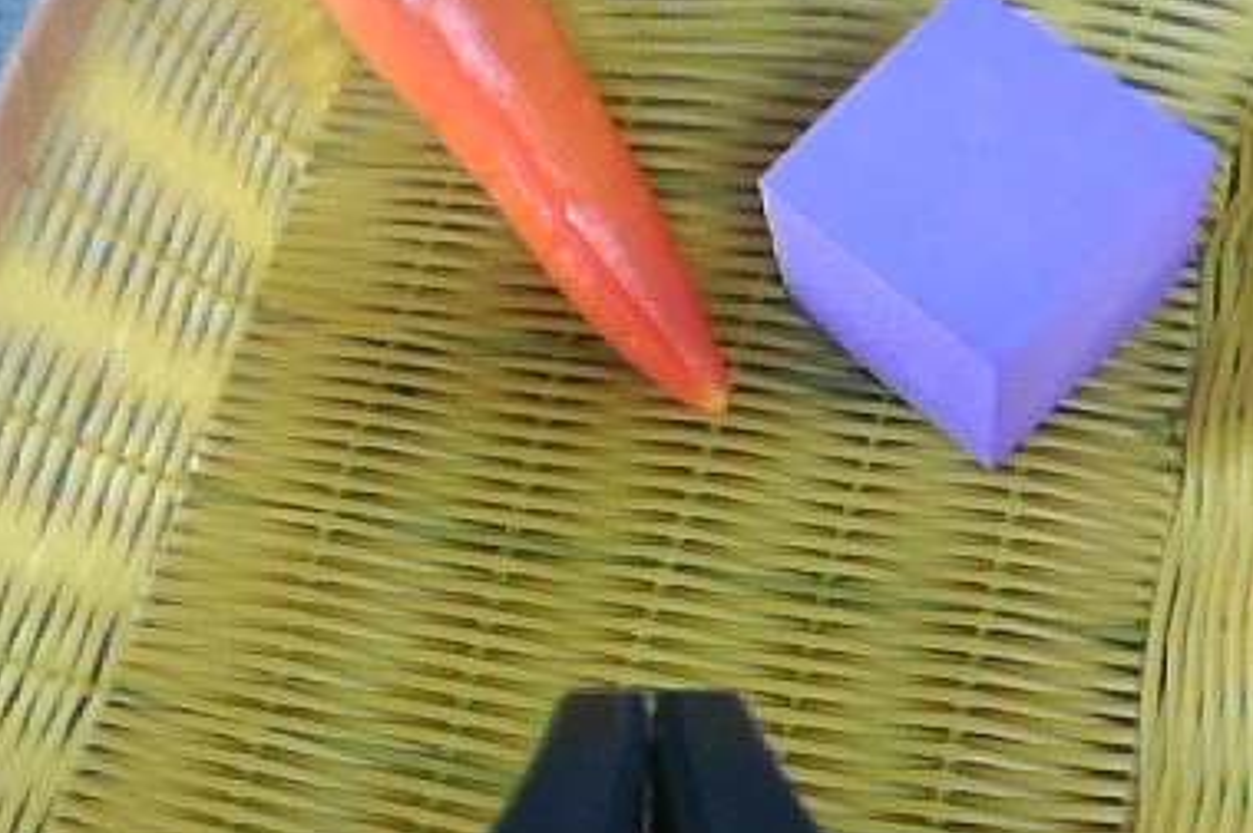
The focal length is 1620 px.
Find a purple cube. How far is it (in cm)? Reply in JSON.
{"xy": [983, 213], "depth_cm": 30.0}
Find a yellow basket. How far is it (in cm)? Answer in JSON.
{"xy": [242, 500], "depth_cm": 36.8}
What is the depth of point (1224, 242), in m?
0.35
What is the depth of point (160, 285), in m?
0.36
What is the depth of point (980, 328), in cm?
29.3
